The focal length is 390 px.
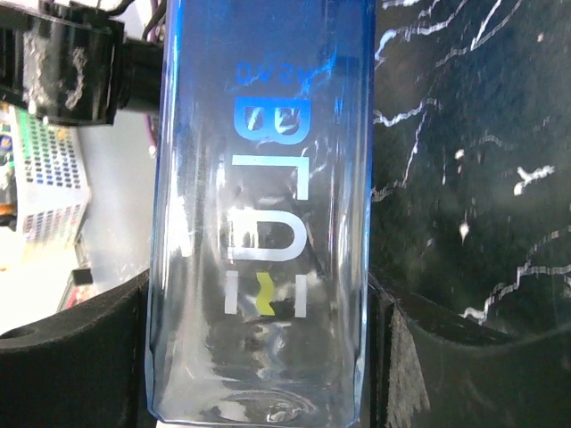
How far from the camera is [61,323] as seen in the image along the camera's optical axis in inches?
3.17

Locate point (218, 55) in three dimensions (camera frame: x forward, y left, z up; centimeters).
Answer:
(10.6, 1.8, 4.3)

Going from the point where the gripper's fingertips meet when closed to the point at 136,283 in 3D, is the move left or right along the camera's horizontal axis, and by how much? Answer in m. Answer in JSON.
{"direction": "left", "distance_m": 0.035}

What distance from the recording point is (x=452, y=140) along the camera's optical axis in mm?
177

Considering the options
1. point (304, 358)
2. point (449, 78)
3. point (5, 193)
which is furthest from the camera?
point (5, 193)

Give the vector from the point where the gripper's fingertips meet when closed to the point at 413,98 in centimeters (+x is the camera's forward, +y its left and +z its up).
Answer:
(4.3, -7.1, 7.6)

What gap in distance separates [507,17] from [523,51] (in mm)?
17

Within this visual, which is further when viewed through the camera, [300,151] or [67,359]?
[300,151]

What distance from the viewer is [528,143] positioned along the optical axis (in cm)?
15.4

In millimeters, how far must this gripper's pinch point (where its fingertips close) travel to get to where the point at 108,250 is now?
528

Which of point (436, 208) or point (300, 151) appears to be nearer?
point (300, 151)

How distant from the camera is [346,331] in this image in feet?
0.325

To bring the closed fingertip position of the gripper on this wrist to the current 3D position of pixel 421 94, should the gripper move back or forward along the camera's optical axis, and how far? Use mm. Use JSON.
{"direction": "forward", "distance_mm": 39}

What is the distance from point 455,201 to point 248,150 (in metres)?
0.116

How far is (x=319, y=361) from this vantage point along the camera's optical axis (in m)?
0.098

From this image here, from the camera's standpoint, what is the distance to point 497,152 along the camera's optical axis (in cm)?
16.3

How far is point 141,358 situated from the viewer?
0.324ft

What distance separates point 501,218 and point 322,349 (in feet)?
0.360

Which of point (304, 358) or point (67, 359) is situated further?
point (304, 358)

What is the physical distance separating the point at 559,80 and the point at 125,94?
0.966 feet

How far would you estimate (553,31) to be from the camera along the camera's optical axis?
146mm

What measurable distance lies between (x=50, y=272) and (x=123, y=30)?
24.10 inches

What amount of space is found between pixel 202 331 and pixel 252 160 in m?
0.046

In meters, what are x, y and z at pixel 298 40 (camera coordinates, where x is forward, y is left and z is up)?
(0.106, -0.004, 0.047)

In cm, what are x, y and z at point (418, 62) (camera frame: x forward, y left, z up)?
(18.9, -6.5, 7.4)

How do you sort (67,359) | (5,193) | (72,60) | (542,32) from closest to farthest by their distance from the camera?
(67,359) < (542,32) < (72,60) < (5,193)

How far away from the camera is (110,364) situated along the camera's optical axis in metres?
0.082
